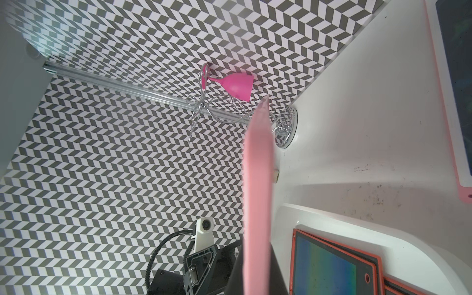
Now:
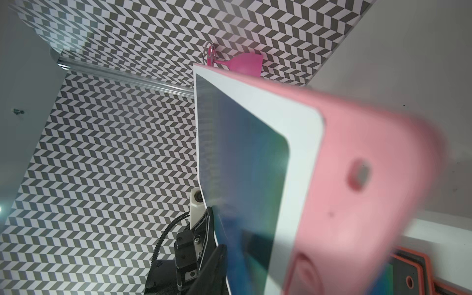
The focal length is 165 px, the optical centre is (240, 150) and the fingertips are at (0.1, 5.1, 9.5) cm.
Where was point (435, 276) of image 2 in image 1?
[386, 272]
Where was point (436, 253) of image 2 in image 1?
[386, 255]
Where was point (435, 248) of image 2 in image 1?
[385, 250]
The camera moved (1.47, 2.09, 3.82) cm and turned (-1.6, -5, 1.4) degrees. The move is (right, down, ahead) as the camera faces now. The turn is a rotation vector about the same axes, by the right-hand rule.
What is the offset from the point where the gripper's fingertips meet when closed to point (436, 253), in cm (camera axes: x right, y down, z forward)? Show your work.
In image 1: (386, 255)
Lens distortion: small, but non-square pixels can throw off triangulation
Estimated depth ≈ 17.6 cm
Right of the camera ≈ 20.9 cm
Down from the camera ≈ 10.3 cm
From the fingertips = (right, down, depth) - fingertips = (20.9, 10.3, 17.6) - (0.1, 5.1, 9.5) = (20.8, 5.2, 8.1) cm
Between the fingers? no
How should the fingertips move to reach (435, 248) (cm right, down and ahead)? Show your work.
In image 1: (385, 250)
Lens distortion: small
Without the rotation = (385, 250) rotated by (1.6, 5, -1.4) degrees = (412, 248)
Shift in x = 412 - 435 = -23 px
Pixels from centre = 412 - 240 = 172 px
Depth = (focal length × move right - pixels from centre × move ahead) / shift = (165 × 1.47 - 172 × 3.82) / (-23) = (242.55 - 657.04) / (-23) = -414.49 / (-23) = 18.0 cm
Right of the camera ≈ 21.3 cm
Down from the camera ≈ 10.0 cm
From the fingertips = (right, down, depth) - fingertips = (21.3, 10.0, 18.0) - (0.1, 5.1, 9.5) = (21.2, 4.9, 8.5) cm
Between the fingers? no
